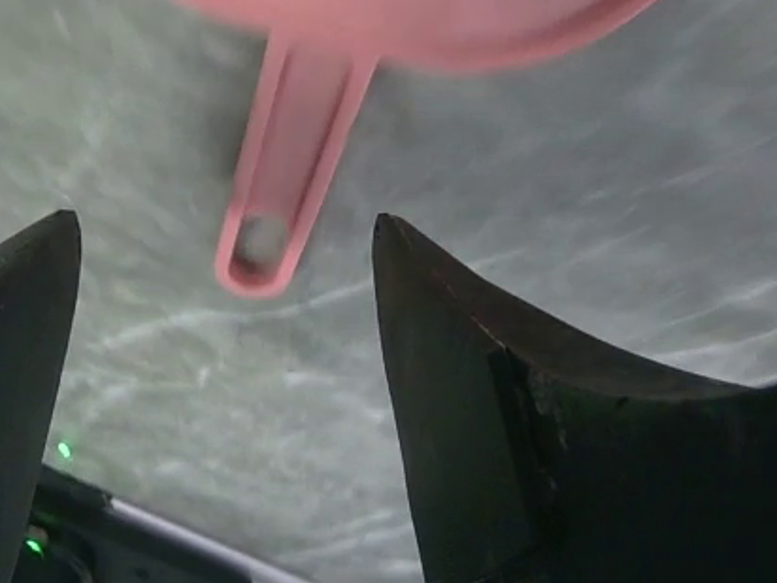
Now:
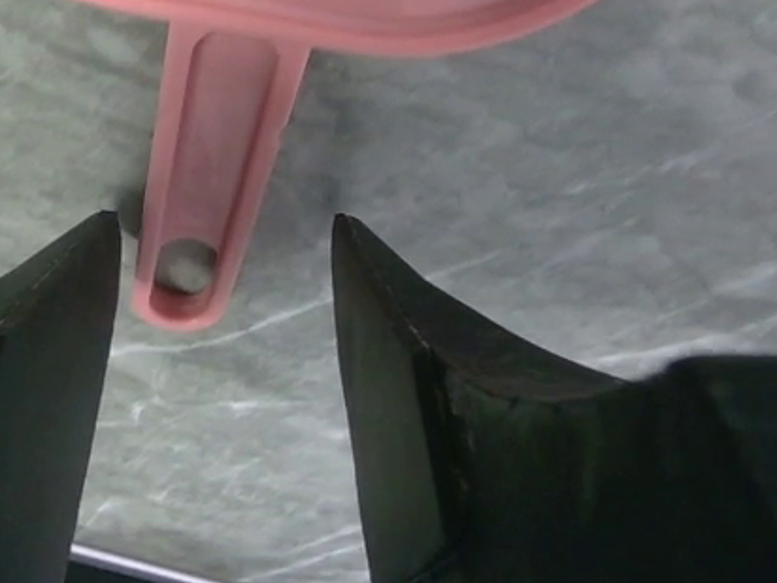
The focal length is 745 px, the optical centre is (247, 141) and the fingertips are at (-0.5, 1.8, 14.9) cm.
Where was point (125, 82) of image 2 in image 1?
[228, 81]
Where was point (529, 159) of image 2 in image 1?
[553, 168]
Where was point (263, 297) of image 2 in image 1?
[322, 274]
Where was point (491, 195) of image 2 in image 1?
[520, 197]
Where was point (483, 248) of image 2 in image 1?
[513, 244]
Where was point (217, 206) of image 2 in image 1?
[292, 189]
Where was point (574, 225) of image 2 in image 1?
[592, 229]
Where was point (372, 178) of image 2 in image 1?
[422, 174]
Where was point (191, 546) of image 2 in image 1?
[234, 516]
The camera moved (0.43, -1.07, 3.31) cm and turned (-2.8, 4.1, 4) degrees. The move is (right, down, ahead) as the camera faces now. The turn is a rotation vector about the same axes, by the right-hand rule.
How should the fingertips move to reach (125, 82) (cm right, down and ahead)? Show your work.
Match in image 1: (228, 81)
Lens distortion: small
Without the rotation = (228, 81) rotated by (2.8, -4.1, -4) degrees = (169, 47)
Disparity in x = 169 - 125 = 44 px
Pixels from centre = 169 - 247 = -78 px
Depth = (focal length × move right - pixels from centre × move ahead) / disparity = (745 × 0.43 - (-78) × 3.31) / 44 = (320.35 - (-258.18)) / 44 = 578.53 / 44 = 13.1 cm
Right of the camera = (x - centre x) × depth / focal length = (125 - 247) × 13.1 / 745 = -2.1 cm
Down from the camera = (y - centre y) × depth / focal length = (82 - 141) × 13.1 / 745 = -1.0 cm
From the fingertips = (right, down, depth) - fingertips = (-2.1, -1.0, 13.1) - (-0.5, 1.8, 14.9) = (-1.6, -2.8, -1.8) cm
Between the fingers? no
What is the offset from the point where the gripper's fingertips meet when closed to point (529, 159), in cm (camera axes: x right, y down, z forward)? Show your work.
Match in image 1: (553, 168)
Lens distortion: small
Without the rotation = (553, 168) rotated by (2.8, -4.1, -4) degrees = (492, 112)
Disparity in y = 112 - 159 = -47 px
Pixels from centre = 112 - 141 = -29 px
Depth = (focal length × move down - pixels from centre × move ahead) / disparity = (745 × (-1.07) - (-29) × 3.31) / (-47) = (-797.15 - (-95.99)) / (-47) = -701.16 / (-47) = 14.9 cm
Right of the camera = (x - centre x) × depth / focal length = (529 - 247) × 14.9 / 745 = 5.6 cm
Down from the camera = (y - centre y) × depth / focal length = (159 - 141) × 14.9 / 745 = 0.4 cm
From the fingertips = (right, down, depth) - fingertips = (5.6, 0.4, 14.9) - (-0.5, 1.8, 14.9) = (6.1, -1.4, 0.0) cm
Between the fingers? no
